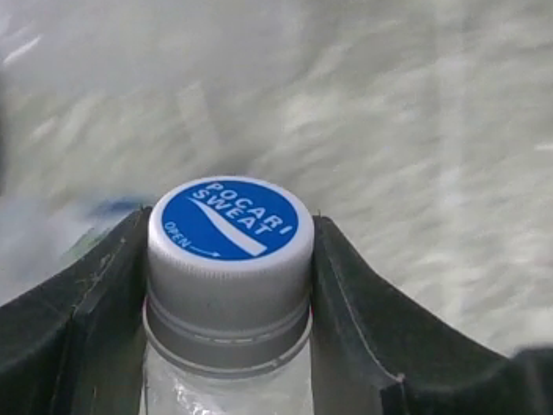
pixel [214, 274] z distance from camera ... 0.111m.
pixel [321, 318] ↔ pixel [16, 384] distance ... 0.052m.
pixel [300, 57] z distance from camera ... 0.411m.
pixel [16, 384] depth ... 0.065m.
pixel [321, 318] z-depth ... 0.107m.
